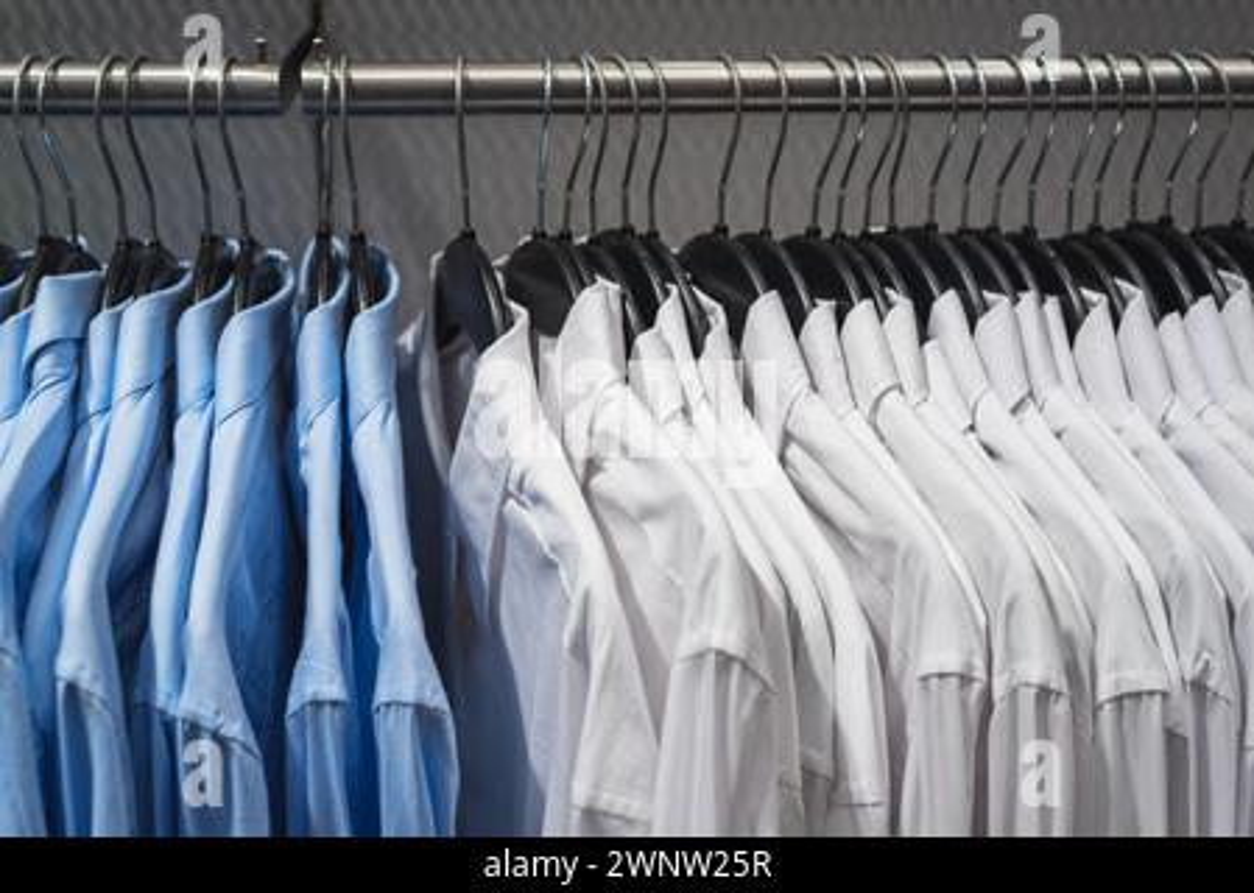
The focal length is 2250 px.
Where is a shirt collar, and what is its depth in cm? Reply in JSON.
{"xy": [772, 366], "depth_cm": 127.0}
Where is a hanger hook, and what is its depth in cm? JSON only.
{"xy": [54, 146], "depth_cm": 136.5}
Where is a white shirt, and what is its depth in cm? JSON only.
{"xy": [671, 590], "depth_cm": 116.7}
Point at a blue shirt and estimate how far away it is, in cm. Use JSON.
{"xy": [325, 584], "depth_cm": 116.7}
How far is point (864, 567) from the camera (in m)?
1.204
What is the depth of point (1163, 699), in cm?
116.4
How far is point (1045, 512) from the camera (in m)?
1.211
